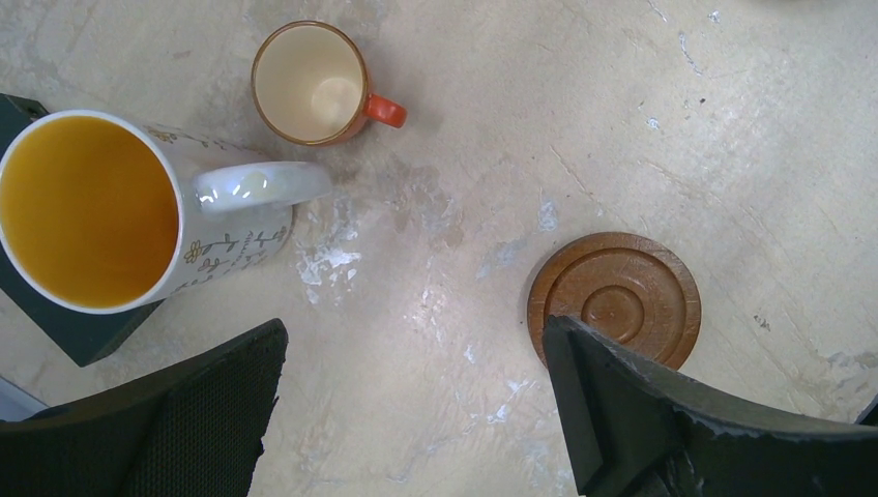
Suppose the image is cut in two down the middle and only the right piece is saved. Is the white mug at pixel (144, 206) in the saved piece? Answer: No.
With pixel x increasing to the right, is the white mug's x-coordinate minus the image centre's x positive or negative? Answer: Negative.
If this photo were rotated 180 degrees, would the dark block at pixel (89, 335) end up right of centre? Answer: Yes.
